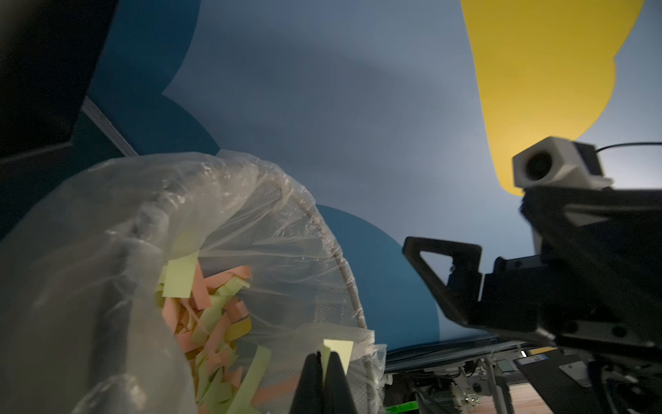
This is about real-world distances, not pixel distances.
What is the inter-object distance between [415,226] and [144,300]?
427mm

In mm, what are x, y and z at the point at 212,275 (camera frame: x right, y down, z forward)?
(-143, 66, 290)

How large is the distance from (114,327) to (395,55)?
369 mm

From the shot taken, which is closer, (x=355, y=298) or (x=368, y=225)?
(x=355, y=298)

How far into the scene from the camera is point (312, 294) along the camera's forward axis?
0.919ft

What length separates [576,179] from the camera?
16.6 centimetres

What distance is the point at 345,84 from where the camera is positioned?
0.333m

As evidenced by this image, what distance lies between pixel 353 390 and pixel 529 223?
203mm

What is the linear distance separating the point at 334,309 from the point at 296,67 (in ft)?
1.018

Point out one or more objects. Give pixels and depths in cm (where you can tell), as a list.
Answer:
- bag-lined bin (286, 215): 22.8 cm
- pale yellow-green sticky note (342, 349)

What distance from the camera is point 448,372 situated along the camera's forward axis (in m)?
0.617

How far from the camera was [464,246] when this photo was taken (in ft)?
0.658

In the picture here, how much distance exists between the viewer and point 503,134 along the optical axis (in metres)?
0.343

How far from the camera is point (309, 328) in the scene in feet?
0.900

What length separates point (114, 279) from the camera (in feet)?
0.260

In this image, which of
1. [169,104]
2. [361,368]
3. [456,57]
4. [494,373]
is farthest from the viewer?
[494,373]

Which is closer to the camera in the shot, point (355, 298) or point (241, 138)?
point (355, 298)

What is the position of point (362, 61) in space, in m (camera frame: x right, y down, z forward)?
(0.048, -0.202, 0.317)
